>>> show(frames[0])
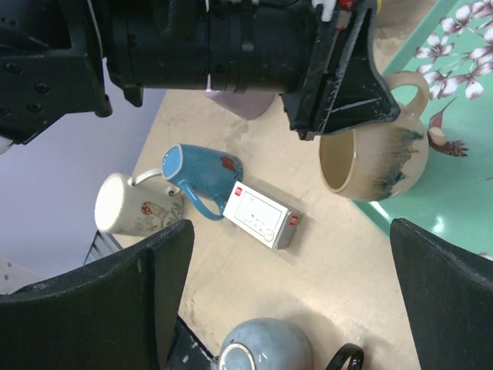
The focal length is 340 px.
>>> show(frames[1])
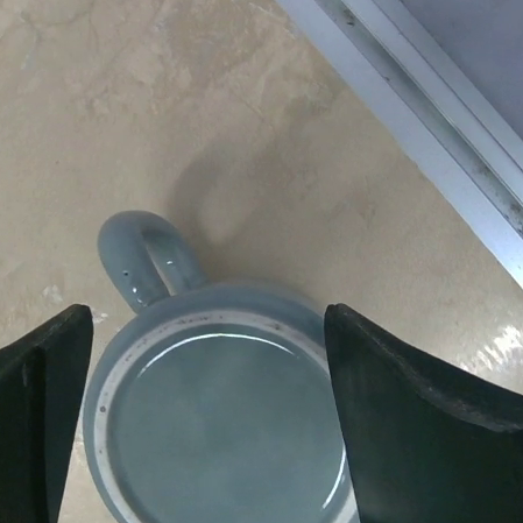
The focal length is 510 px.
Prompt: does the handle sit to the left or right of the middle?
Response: Left.

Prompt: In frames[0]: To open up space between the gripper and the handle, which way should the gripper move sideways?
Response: Left.

